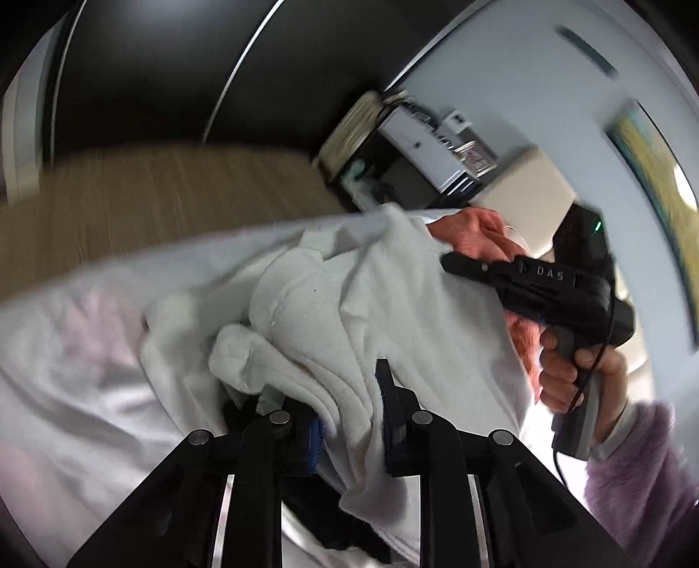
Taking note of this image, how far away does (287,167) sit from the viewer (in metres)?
1.279

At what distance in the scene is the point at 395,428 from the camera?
77mm

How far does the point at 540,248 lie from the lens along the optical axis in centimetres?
109.2

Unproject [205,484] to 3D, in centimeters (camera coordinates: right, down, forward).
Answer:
(-3.8, 5.0, 5.0)

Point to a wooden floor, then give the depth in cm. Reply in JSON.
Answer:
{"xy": [152, 195], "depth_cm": 70.7}

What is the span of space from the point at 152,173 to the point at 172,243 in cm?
36.7

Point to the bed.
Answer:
[65,393]

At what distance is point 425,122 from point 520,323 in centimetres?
125.1

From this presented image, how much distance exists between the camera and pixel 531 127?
0.967 meters

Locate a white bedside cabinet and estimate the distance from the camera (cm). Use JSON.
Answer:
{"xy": [420, 144], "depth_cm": 101.9}

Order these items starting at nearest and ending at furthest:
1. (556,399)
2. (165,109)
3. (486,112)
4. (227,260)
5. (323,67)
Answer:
(556,399)
(227,260)
(165,109)
(323,67)
(486,112)

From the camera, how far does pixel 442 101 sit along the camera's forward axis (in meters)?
1.207

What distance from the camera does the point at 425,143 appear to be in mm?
1003

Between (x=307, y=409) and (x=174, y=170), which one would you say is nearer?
(x=307, y=409)

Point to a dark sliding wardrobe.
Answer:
[175,65]

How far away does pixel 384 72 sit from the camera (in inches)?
43.39

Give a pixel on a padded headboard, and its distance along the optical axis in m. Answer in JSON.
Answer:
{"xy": [523, 195], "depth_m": 1.068}

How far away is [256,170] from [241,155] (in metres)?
0.131

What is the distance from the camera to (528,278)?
15.8 centimetres

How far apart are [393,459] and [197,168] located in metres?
1.199

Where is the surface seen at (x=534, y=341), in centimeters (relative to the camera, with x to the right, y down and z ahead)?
(22.4, 5.6, 26.8)

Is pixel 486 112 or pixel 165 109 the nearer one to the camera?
pixel 165 109
